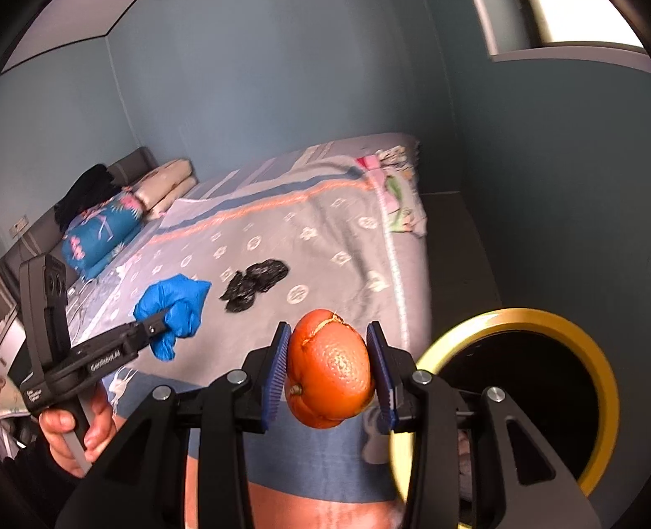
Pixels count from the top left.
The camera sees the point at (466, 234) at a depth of 120 centimetres.
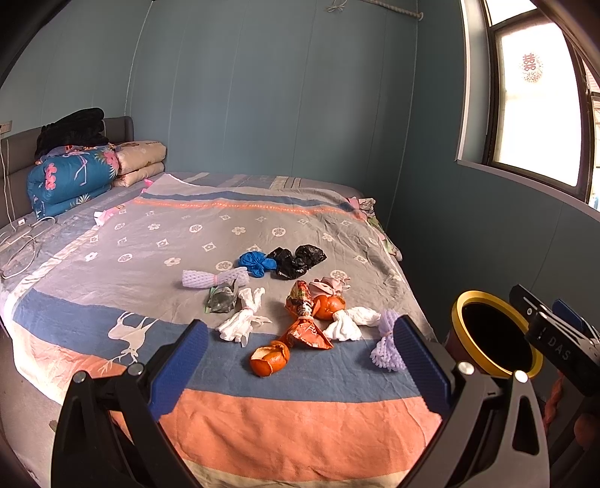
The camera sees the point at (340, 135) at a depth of 165 centimetres.
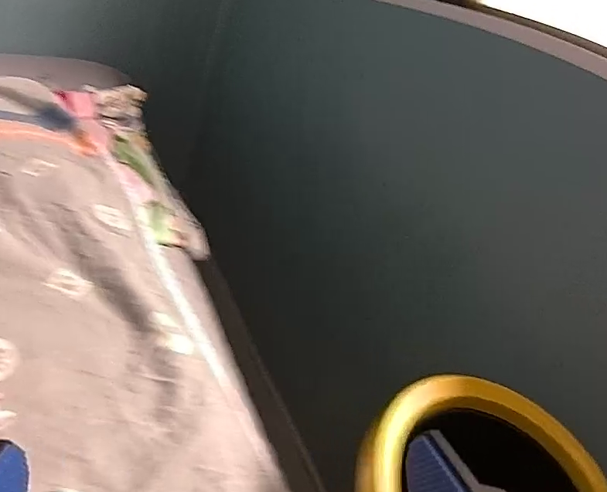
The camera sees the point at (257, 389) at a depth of 104 centimetres.
